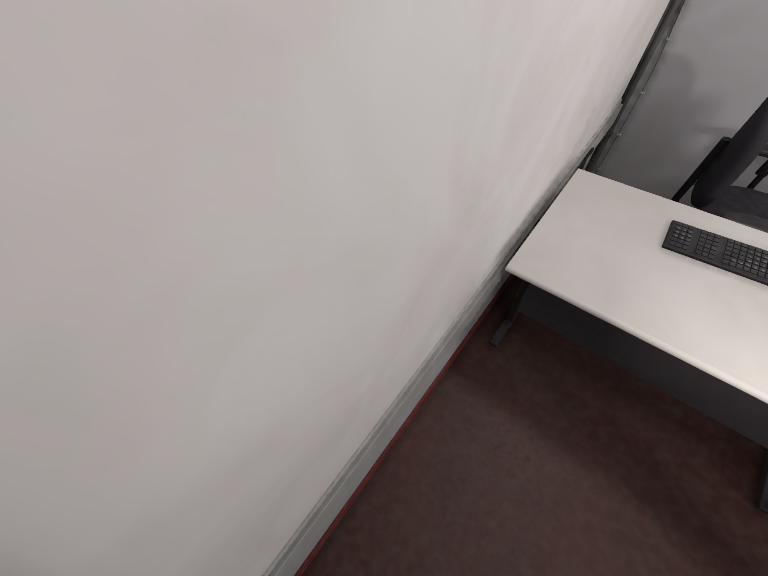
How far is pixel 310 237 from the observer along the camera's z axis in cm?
35.5

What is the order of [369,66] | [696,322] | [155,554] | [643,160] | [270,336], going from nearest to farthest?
1. [369,66]
2. [270,336]
3. [155,554]
4. [696,322]
5. [643,160]

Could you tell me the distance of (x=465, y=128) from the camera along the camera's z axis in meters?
0.516

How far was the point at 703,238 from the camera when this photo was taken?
3.728 ft

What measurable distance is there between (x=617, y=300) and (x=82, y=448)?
1280 millimetres

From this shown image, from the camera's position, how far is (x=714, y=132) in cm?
174.0

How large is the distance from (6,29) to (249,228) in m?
0.164

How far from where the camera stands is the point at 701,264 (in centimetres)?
110.7

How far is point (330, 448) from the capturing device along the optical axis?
0.797 m

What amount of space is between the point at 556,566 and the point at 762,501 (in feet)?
2.812

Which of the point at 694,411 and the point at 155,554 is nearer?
the point at 155,554

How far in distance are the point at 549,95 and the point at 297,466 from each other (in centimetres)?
99.3

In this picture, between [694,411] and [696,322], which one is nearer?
[696,322]

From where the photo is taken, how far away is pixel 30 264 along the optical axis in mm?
182

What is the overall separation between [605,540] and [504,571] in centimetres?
42.6

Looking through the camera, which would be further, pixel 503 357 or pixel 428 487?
pixel 503 357

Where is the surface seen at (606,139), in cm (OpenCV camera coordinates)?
(136.4, -91.0, 203.3)

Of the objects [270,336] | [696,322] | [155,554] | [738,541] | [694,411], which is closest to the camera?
[270,336]

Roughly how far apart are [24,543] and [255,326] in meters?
0.240

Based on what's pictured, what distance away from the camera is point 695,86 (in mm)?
1664

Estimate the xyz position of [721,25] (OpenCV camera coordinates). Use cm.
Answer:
(150.0, -116.7, 147.4)

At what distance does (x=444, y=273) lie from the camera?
0.821m

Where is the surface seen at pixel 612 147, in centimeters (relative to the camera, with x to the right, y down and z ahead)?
(144.6, -88.9, 209.8)
